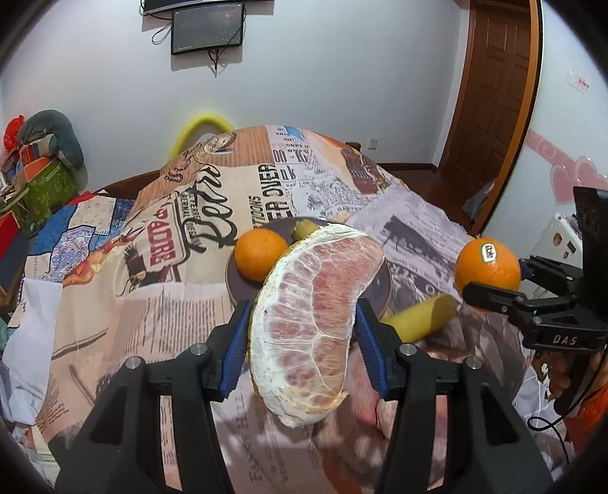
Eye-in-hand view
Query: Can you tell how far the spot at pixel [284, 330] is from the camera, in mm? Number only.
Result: 99
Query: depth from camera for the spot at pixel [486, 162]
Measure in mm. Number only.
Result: 1470
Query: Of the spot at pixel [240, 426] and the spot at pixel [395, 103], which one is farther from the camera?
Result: spot at pixel [395, 103]
